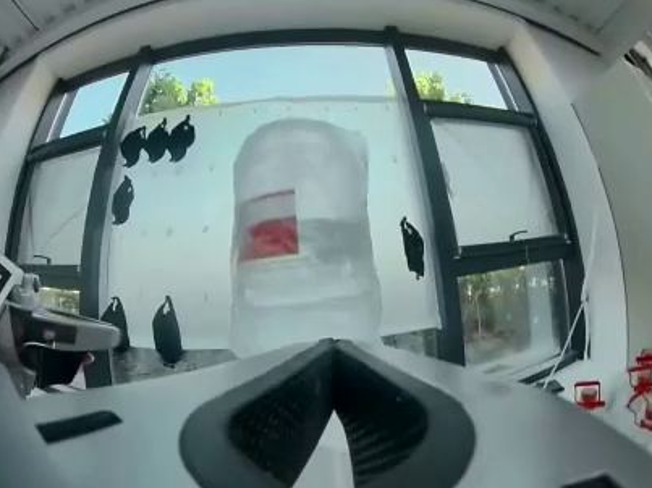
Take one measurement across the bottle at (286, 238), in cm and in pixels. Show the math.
True span: about 23.1 cm
Edge pixels: (233, 238), (371, 238)
Span in the image = 371 - 233 = 138 px
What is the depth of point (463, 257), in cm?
104.3
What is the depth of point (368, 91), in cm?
132.8
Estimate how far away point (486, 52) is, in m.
1.453
